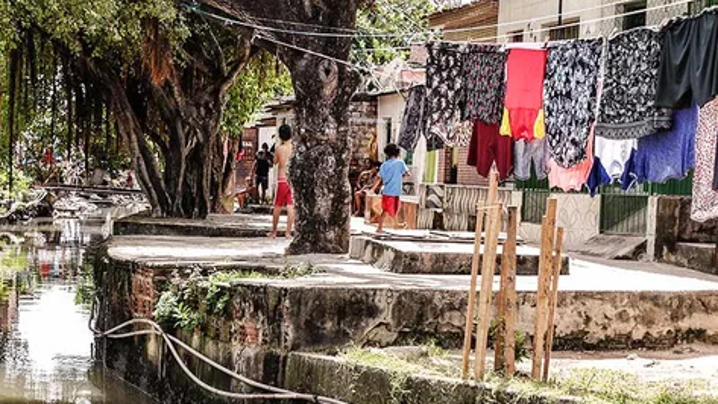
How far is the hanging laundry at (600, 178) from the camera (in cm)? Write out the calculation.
Edges: (593, 157), (609, 185)
Actual size ≈ 30.6 cm
Size in pixels = √((609 - 593)² + (185 - 157)²) = 32 px
Focal length ≈ 1170 px
Depth = focal length · actual size / size in pixels = 1170 · 30.6 / 32 = 1118.8 cm
